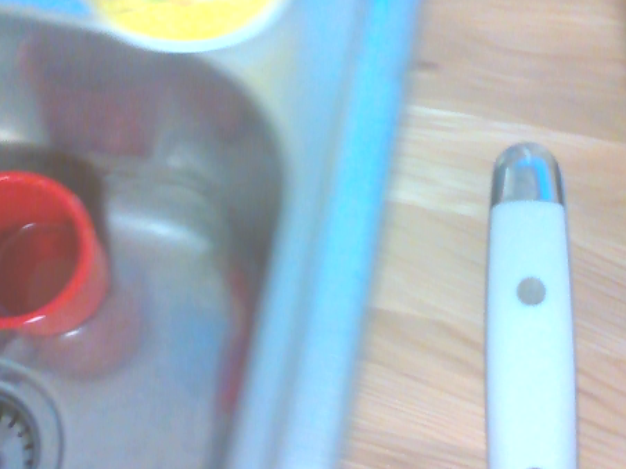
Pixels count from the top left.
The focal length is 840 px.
lens-to-point at (180, 447) distance - 52cm
camera-to-point at (610, 296) distance - 35cm
point-to-point distance the point at (180, 447)–the point at (468, 181) - 26cm
est. distance the point at (460, 54) to the point at (183, 432) - 29cm
the point at (183, 432) depth estimate - 53cm
dist the point at (158, 144) to the point at (610, 296) - 27cm
